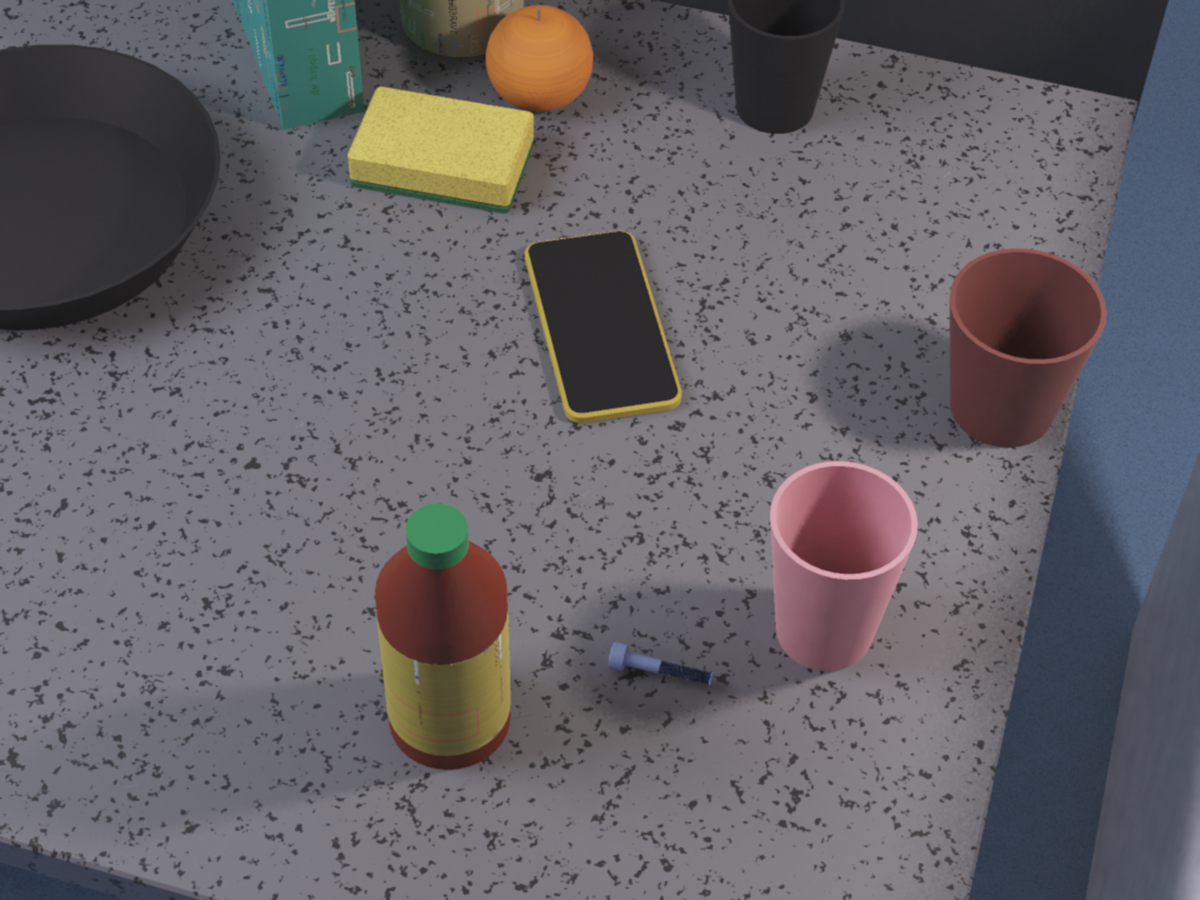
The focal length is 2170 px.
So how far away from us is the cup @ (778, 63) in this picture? Approx. 141 centimeters
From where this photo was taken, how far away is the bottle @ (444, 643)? Approx. 106 centimeters
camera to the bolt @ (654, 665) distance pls Approx. 119 centimeters
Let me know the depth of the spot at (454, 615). Approx. 106 centimeters
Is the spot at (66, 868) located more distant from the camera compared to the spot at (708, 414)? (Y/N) N
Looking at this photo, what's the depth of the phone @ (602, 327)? Approx. 135 centimeters
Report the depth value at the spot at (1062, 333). Approx. 130 centimeters
